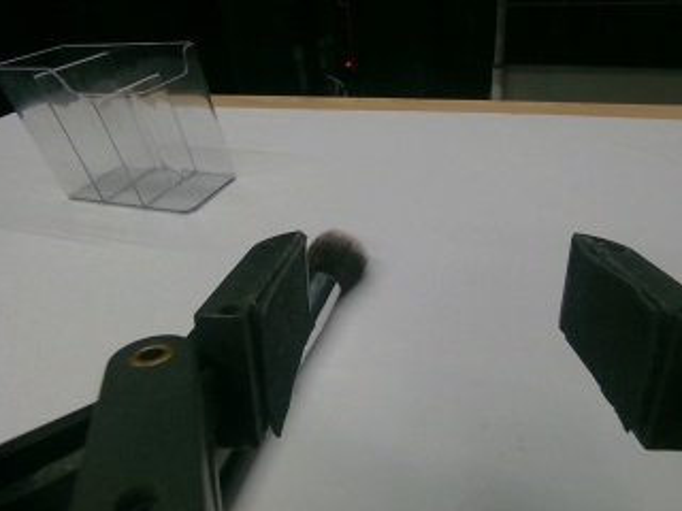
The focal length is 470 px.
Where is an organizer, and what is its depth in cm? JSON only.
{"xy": [109, 101], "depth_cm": 28.2}
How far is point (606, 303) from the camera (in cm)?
8.6
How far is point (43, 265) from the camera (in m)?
0.289
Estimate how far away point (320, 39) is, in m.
1.649
